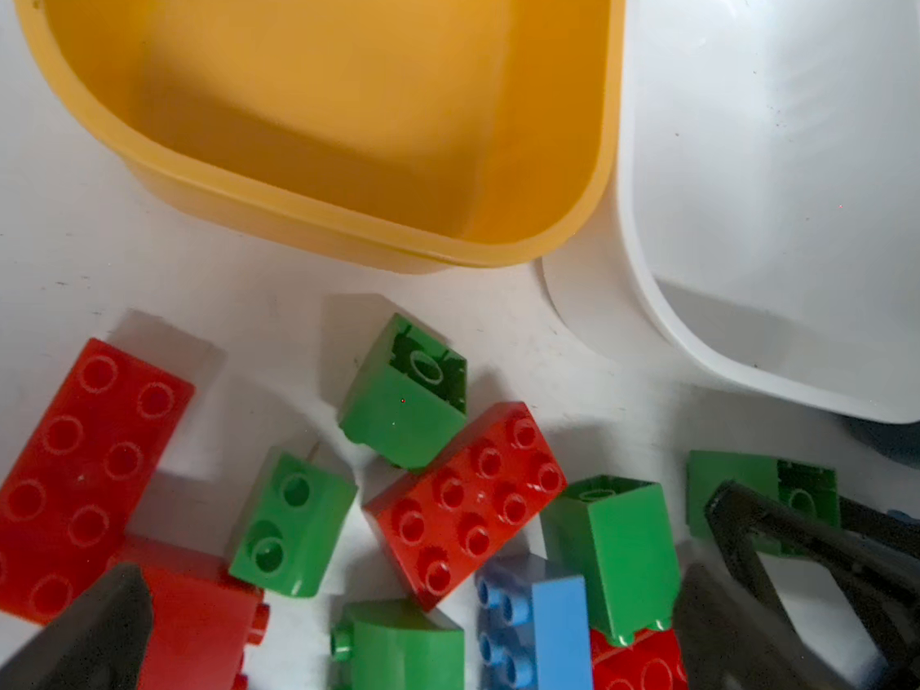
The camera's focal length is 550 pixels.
Q1. Ignoring left and right, is the curved green brick near (404, 410) up or down from the white tub near (757, 267) in the picture?
a. up
b. down
A1. b

Q2. quick one: gripper goes right, does it move toward the white tub near (757, 267)?
a. Yes
b. No
A2. a

Q3. From the camera's view, to reach the curved green brick near (404, 410), which way must the white tub near (757, 267) travel horizontally?
a. right
b. left
A3. b

Q4. Depth from the camera, the curved green brick near (404, 410) as reference: is the white tub near (757, 267) farther or closer?
a. farther
b. closer
A4. a

